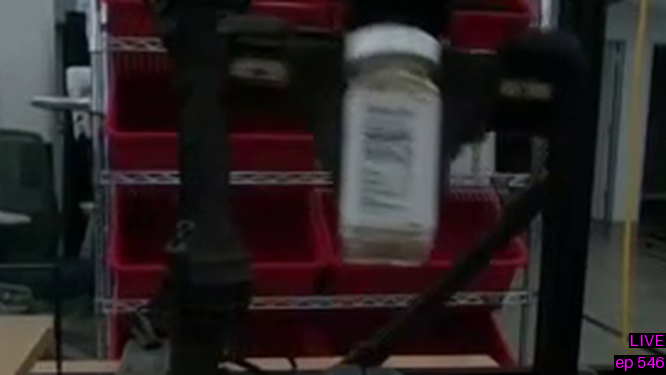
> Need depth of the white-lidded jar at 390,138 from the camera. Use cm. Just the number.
39
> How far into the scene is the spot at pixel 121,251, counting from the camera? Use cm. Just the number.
205
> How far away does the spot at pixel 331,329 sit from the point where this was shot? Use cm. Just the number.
216
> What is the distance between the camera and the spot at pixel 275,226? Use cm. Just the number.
224
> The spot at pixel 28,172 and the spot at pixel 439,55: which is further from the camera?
spot at pixel 28,172
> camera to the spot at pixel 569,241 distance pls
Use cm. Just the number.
79
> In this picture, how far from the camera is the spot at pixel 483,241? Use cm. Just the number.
81
